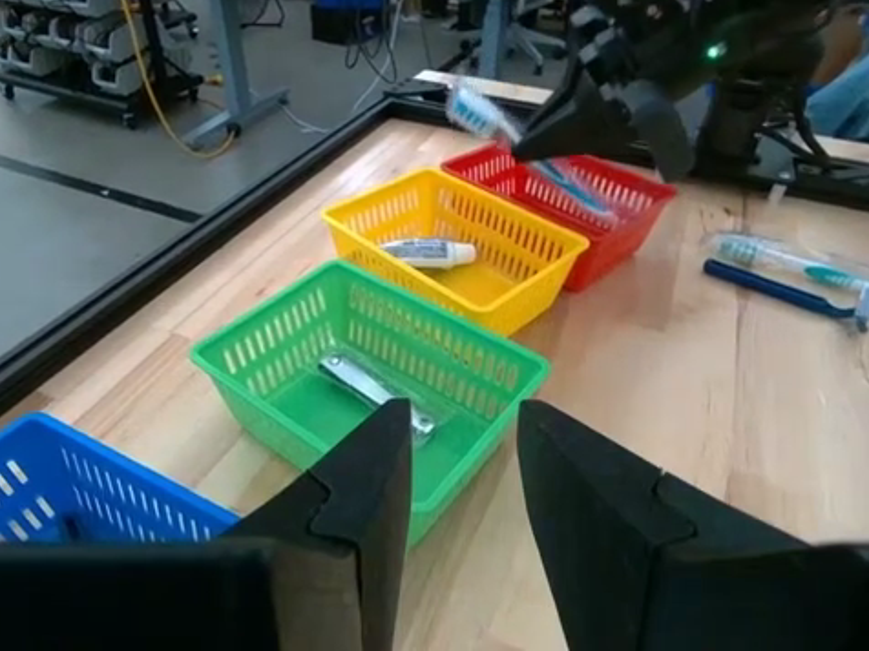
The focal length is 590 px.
Tell me whether the blue basket near (46, 484) is left or right of the end effector.
A: right B: left
B
If the gripper moves 400 millimetres in the direction it points, is it still short of the green basket near (468, 374), or not?
A: Yes B: No
B
How far forward of the tool tip is the blue basket near (46, 484), along the tool axis?
A: 473 millimetres B: 309 millimetres C: 202 millimetres D: 132 millimetres
D
